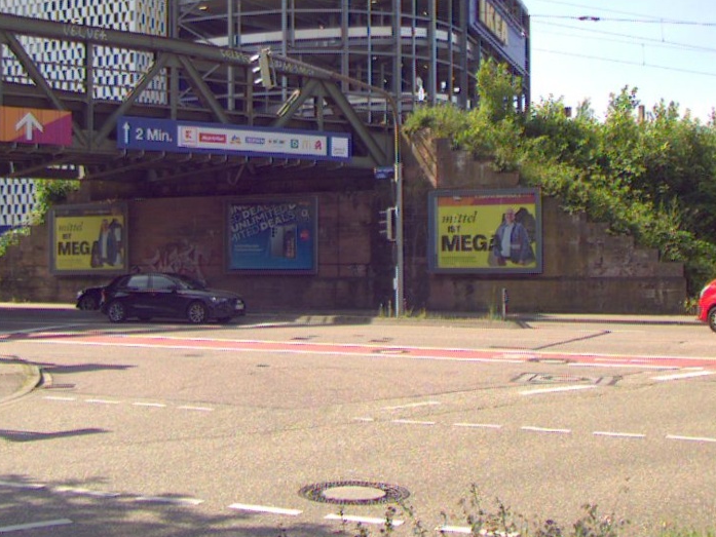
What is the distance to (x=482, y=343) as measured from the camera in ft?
64.7

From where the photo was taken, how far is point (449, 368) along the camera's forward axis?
15.6 m

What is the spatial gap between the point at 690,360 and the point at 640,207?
63.8 ft

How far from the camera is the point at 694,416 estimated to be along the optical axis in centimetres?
1066

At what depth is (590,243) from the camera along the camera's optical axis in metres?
35.0

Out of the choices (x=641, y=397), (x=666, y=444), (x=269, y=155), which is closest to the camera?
(x=666, y=444)

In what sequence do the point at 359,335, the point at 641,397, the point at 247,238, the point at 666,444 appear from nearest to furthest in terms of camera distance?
the point at 666,444, the point at 641,397, the point at 359,335, the point at 247,238

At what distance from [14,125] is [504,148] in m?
17.2

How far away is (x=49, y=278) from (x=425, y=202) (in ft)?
54.9

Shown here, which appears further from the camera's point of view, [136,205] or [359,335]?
[136,205]

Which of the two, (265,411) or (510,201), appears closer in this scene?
(265,411)

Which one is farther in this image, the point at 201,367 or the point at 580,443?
the point at 201,367

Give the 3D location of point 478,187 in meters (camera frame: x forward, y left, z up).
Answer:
(35.90, -4.10, 2.73)

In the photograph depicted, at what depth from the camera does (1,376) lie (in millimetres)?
13844

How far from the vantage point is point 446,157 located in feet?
120

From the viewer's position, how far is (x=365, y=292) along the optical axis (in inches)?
1471

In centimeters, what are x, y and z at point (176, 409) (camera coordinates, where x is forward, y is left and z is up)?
(1105, 202, -149)

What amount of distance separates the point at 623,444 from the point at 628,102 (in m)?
32.4

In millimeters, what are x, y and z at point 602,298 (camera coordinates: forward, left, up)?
(34779, -8048, -953)

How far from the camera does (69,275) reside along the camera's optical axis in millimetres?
41697

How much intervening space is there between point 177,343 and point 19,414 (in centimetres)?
899

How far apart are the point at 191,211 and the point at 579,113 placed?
1598cm

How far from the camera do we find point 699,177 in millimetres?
36664
